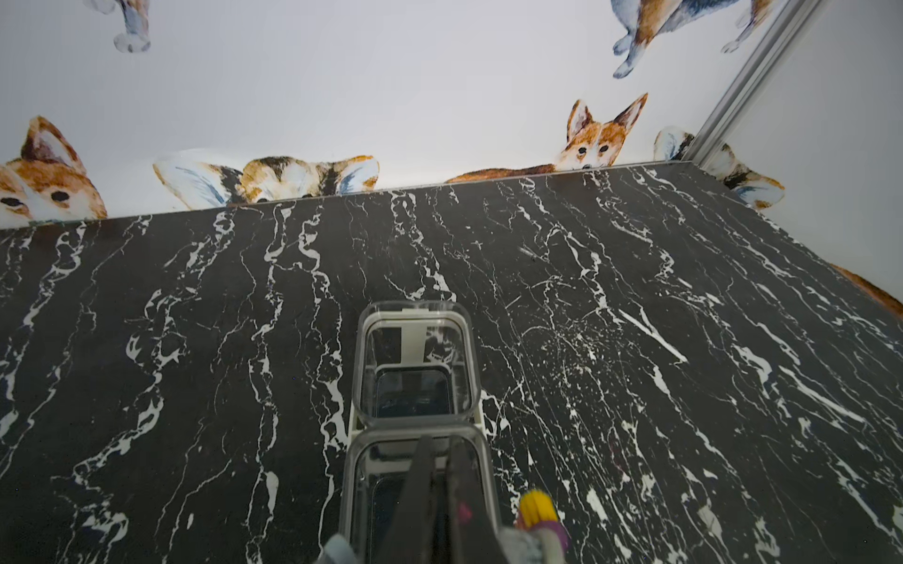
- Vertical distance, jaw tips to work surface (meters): 0.186
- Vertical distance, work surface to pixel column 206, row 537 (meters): 0.000
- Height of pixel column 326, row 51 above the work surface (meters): 0.158
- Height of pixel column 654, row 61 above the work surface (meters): 0.148
